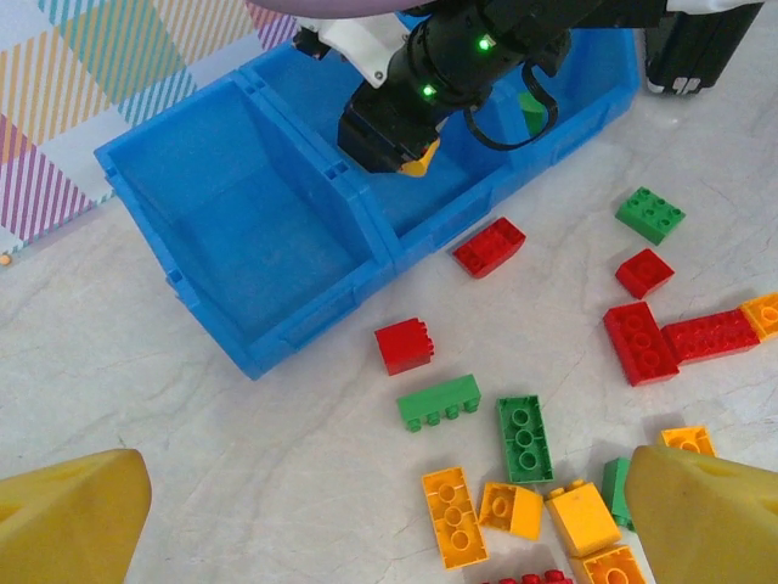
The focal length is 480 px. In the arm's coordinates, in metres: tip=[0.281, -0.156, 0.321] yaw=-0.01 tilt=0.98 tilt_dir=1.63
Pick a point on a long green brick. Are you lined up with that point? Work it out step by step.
Long green brick: at (525, 447)
Spot straight below the gripper: (428, 541)
Gap right in the image ~ 0.076 m
Gap up in the image ~ 0.061 m
Image right, in the arm's axes = (cos(yaw), sin(yaw)) = (cos(-0.01), sin(-0.01)) = (1.000, -0.010)
Image up, in the arm's axes = (-sin(yaw), cos(yaw)) = (0.010, 1.000)
Move = gap right * image right + gap up * image up = 0.076 * (1.000, -0.010) + 0.061 * (0.010, 1.000) = (0.077, 0.060) m
New position = tip + move = (0.281, -0.156) + (0.077, 0.060) = (0.358, -0.096) m
Length of the move = sqrt(0.077**2 + 0.060**2) = 0.098 m
Lined up (within 0.02 m)? 0.098 >= 0.02, so no
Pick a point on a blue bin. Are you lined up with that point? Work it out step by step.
Blue bin: at (271, 234)
Spot straight below the gripper: (428, 541)
Gap right in the image ~ -0.145 m
Gap up in the image ~ 0.284 m
Image right, in the arm's axes = (cos(yaw), sin(yaw)) = (cos(-0.01), sin(-0.01)) = (1.000, -0.010)
Image up, in the arm's axes = (-sin(yaw), cos(yaw)) = (0.010, 1.000)
Move = gap right * image right + gap up * image up = -0.145 * (1.000, -0.010) + 0.284 * (0.010, 1.000) = (-0.142, 0.285) m
New position = tip + move = (0.281, -0.156) + (-0.142, 0.285) = (0.139, 0.129) m
Length of the move = sqrt((-0.142)**2 + 0.285**2) = 0.318 m
Lined up (within 0.02 m)? 0.318 >= 0.02, so no
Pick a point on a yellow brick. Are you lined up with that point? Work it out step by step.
Yellow brick: at (587, 528)
Spot straight below the gripper: (428, 541)
Gap right in the image ~ 0.108 m
Gap up in the image ~ 0.005 m
Image right, in the arm's axes = (cos(yaw), sin(yaw)) = (cos(-0.01), sin(-0.01)) = (1.000, -0.010)
Image up, in the arm's axes = (-sin(yaw), cos(yaw)) = (0.010, 1.000)
Move = gap right * image right + gap up * image up = 0.108 * (1.000, -0.010) + 0.005 * (0.010, 1.000) = (0.108, 0.004) m
New position = tip + move = (0.281, -0.156) + (0.108, 0.004) = (0.389, -0.152) m
Length of the move = sqrt(0.108**2 + 0.004**2) = 0.108 m
Lined up (within 0.02 m)? 0.108 >= 0.02, so no
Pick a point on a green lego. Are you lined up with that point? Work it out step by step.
Green lego: at (644, 212)
Spot straight below the gripper: (428, 541)
Gap right in the image ~ 0.213 m
Gap up in the image ~ 0.263 m
Image right, in the arm's axes = (cos(yaw), sin(yaw)) = (cos(-0.01), sin(-0.01)) = (1.000, -0.010)
Image up, in the arm's axes = (-sin(yaw), cos(yaw)) = (0.010, 1.000)
Move = gap right * image right + gap up * image up = 0.213 * (1.000, -0.010) + 0.263 * (0.010, 1.000) = (0.216, 0.261) m
New position = tip + move = (0.281, -0.156) + (0.216, 0.261) = (0.497, 0.105) m
Length of the move = sqrt(0.216**2 + 0.261**2) = 0.339 m
Lined up (within 0.02 m)? 0.339 >= 0.02, so no
